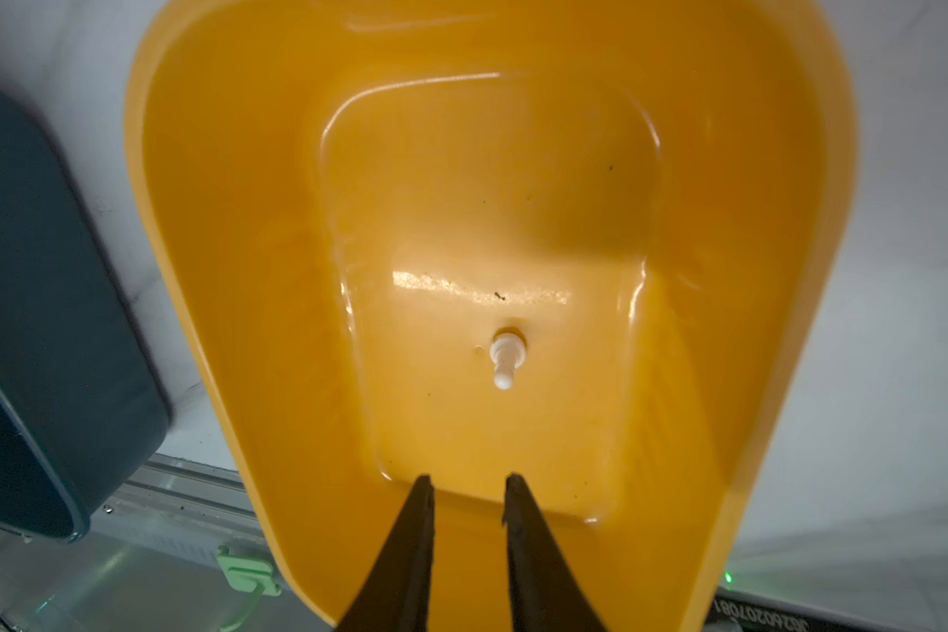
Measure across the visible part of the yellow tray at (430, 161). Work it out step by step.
True size ~ 16.2 cm
Edge pixels: (174, 303), (816, 303)
Size in pixels = 816 - 174 = 642 px
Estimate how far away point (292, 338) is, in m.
0.15
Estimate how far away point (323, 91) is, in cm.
13.1
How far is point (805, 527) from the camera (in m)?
0.17
